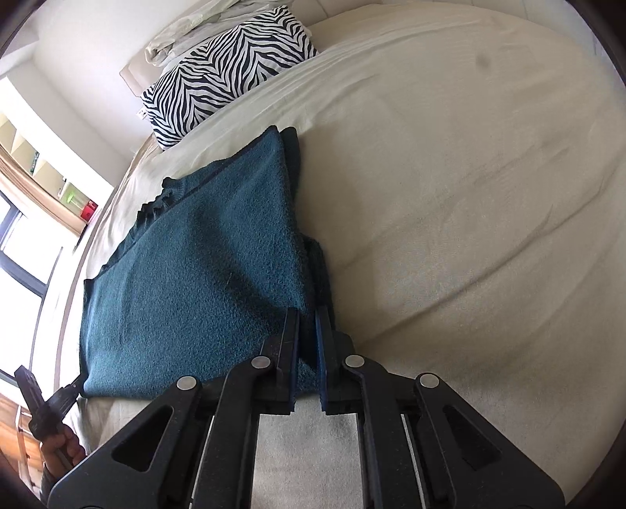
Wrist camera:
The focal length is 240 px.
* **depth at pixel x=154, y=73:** 108cm
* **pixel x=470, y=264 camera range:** 10cm
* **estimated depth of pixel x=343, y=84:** 27cm
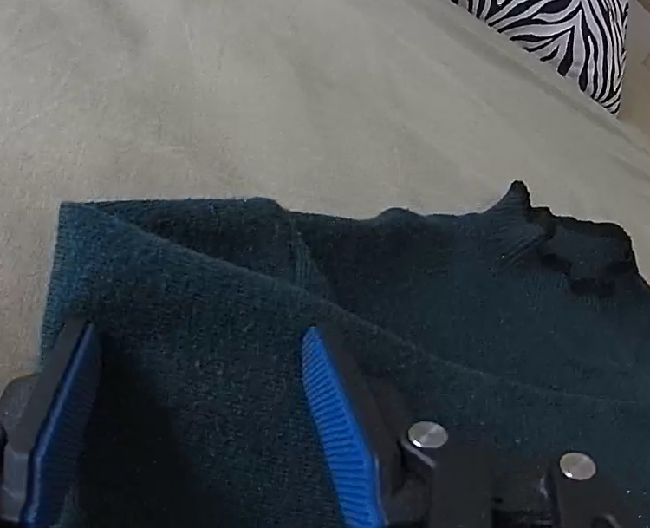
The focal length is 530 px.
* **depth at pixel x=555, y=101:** 50cm
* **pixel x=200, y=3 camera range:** 25cm
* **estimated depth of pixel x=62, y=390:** 8cm
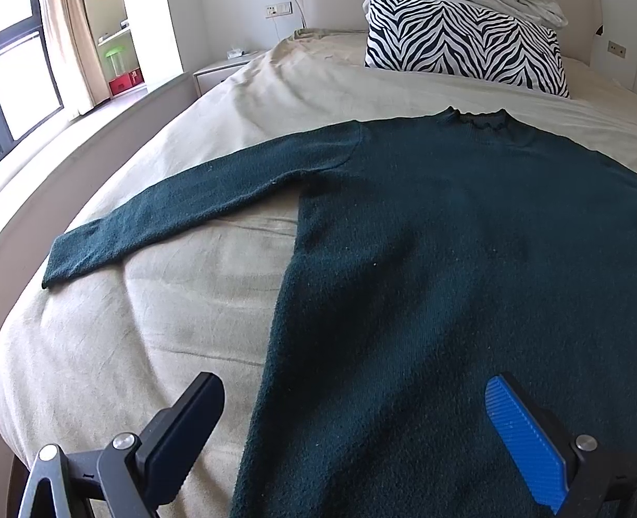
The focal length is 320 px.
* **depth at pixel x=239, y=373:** 19cm
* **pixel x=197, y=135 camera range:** 49cm
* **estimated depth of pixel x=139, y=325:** 23cm
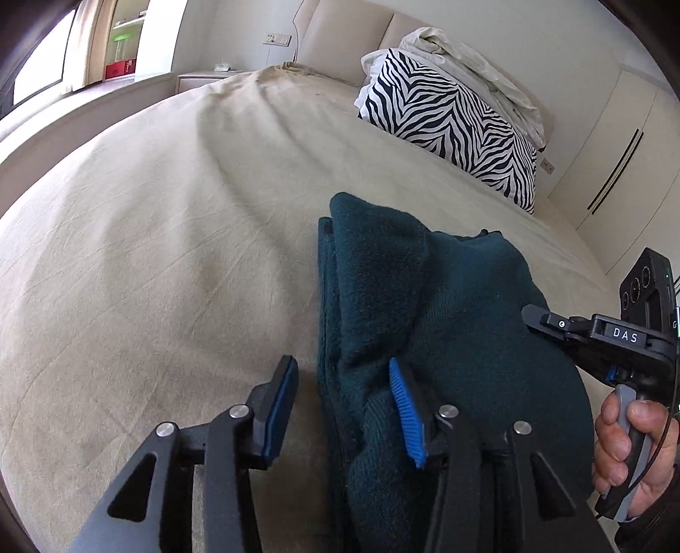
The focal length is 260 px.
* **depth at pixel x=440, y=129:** 52cm
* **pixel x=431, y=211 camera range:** 29cm
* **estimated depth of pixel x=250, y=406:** 8cm
